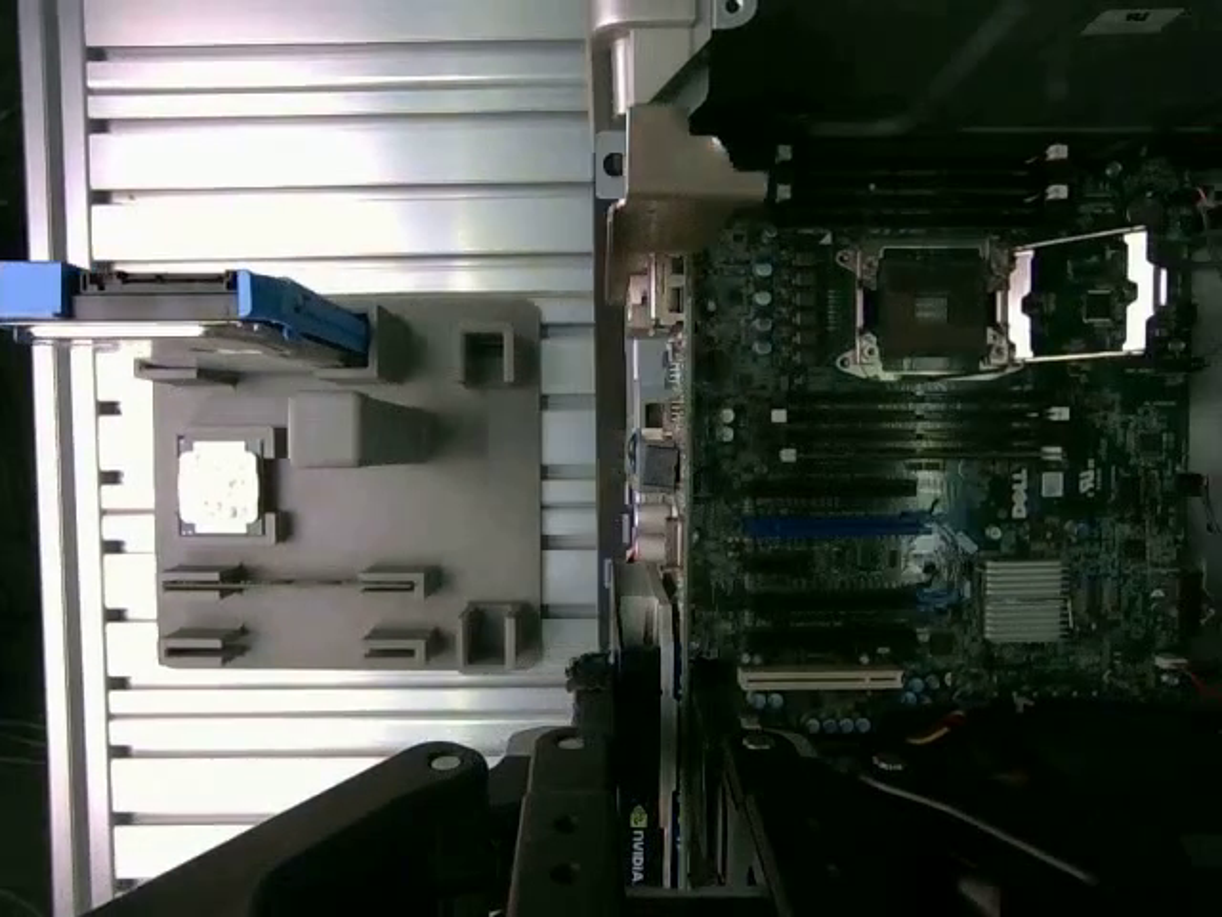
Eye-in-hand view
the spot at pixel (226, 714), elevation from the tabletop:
0.0 cm
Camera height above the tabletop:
42.0 cm
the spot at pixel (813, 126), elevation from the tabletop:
1.7 cm
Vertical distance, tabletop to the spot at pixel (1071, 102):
4.4 cm
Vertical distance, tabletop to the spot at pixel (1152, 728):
2.6 cm
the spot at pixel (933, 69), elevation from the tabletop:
7.6 cm
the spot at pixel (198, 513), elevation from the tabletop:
1.5 cm
